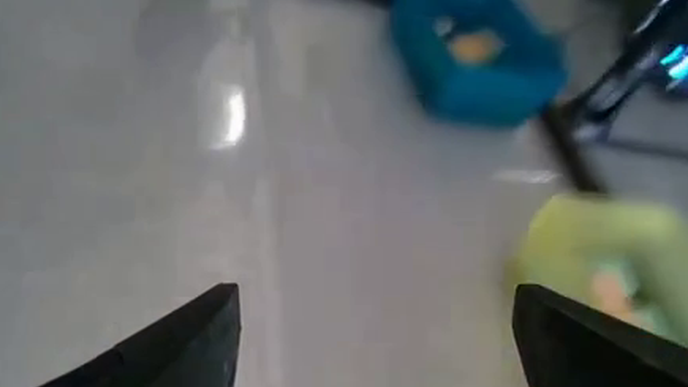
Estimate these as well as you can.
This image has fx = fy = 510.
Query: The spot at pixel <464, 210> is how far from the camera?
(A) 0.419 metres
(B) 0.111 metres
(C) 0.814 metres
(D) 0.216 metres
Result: (A) 0.419 metres
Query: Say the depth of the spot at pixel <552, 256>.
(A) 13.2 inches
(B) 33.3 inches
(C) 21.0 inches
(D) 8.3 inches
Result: (A) 13.2 inches
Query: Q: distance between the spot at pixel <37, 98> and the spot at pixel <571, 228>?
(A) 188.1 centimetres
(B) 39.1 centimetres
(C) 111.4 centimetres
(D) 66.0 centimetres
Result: (B) 39.1 centimetres
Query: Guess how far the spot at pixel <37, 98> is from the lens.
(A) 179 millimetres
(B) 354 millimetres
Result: (B) 354 millimetres
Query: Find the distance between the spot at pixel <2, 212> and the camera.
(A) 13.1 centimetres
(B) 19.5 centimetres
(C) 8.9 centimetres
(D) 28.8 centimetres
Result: (D) 28.8 centimetres
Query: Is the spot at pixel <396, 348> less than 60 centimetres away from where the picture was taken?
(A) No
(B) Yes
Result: (B) Yes
